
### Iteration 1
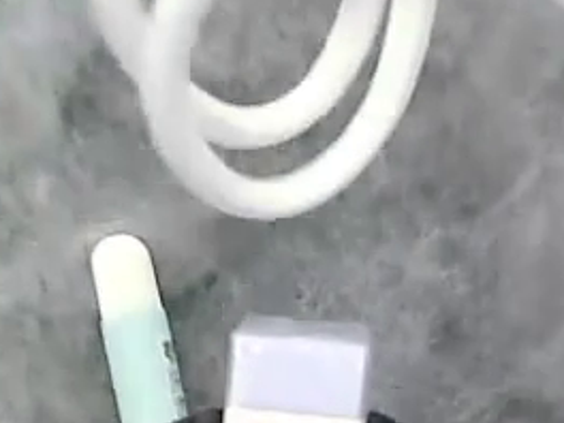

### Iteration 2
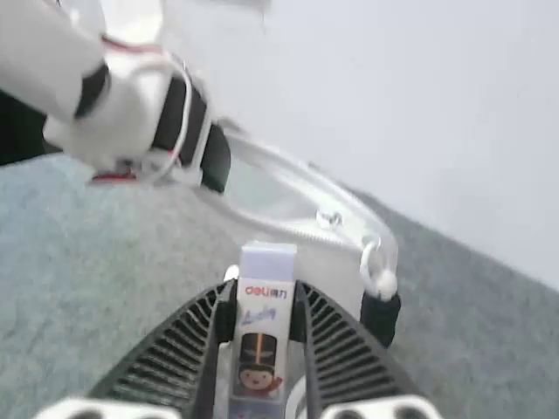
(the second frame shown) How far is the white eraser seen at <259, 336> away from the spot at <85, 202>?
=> Around 472 mm
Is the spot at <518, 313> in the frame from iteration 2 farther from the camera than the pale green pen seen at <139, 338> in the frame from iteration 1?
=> Yes
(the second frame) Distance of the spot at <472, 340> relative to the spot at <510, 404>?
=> Around 69 mm
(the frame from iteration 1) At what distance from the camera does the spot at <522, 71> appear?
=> Around 190 mm
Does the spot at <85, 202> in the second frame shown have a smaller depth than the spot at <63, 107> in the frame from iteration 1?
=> No
